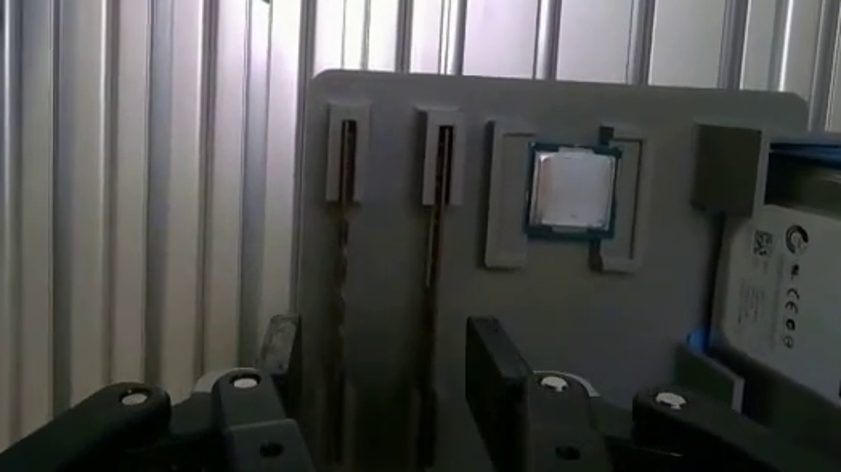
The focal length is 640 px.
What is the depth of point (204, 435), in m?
0.104
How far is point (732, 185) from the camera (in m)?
0.236
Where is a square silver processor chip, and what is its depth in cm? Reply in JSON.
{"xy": [573, 177], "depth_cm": 24.7}
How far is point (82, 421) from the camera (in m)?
0.096
